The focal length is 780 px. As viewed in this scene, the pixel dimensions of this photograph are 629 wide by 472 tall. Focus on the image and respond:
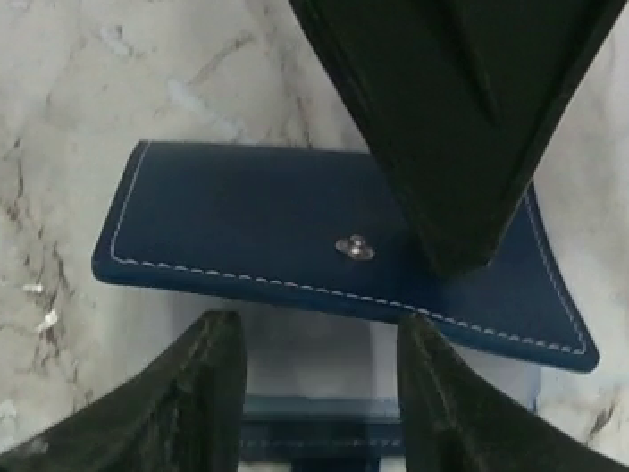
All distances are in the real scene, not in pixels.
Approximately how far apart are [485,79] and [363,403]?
95 millimetres

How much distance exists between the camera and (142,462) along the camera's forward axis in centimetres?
8.1

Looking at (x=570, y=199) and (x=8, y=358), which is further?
(x=570, y=199)

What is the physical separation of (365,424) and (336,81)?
9.2 cm

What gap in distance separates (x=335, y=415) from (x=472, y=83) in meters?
0.092

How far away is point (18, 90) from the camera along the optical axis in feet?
0.722

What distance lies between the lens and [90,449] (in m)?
0.083

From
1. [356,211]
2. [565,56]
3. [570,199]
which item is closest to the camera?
[565,56]

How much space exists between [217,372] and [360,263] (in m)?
0.052

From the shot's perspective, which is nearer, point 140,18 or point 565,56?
point 565,56

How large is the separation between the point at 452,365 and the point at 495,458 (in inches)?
1.31

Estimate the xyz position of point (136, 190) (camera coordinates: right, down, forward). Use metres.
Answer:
(-0.040, -0.010, 0.177)

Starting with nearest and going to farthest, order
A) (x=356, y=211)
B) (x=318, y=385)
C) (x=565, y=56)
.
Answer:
(x=565, y=56)
(x=356, y=211)
(x=318, y=385)

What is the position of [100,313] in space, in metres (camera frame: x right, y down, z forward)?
(-0.055, 0.020, 0.203)

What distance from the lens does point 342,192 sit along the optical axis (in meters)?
0.185

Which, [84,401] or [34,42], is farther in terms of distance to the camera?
[34,42]

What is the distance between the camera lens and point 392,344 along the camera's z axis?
0.205m

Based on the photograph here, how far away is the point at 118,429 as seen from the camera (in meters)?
0.090

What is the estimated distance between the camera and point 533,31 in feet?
0.435

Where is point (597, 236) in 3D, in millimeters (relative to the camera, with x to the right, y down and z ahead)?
(81, 0, 218)

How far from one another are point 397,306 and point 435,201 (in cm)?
2.2

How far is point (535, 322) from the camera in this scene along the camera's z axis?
0.522 feet

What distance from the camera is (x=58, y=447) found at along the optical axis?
84 mm
